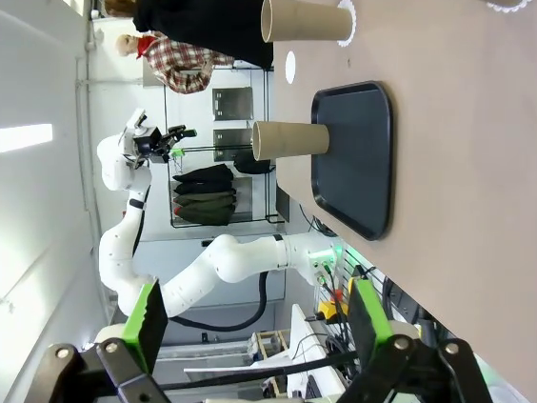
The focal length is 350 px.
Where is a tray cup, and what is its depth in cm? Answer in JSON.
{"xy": [290, 140], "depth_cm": 68.9}
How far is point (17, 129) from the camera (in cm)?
251.3
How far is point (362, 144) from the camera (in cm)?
58.3
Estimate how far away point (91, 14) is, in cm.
399.1
